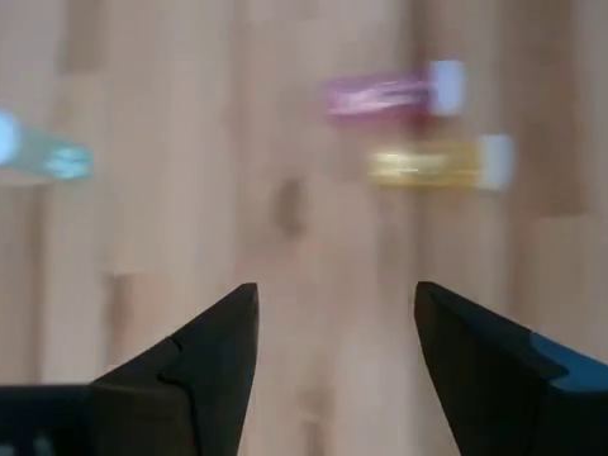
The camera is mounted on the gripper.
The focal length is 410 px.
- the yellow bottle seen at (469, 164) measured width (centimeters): 2.3
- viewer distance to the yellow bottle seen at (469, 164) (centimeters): 20.8
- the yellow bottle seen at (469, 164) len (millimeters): 72
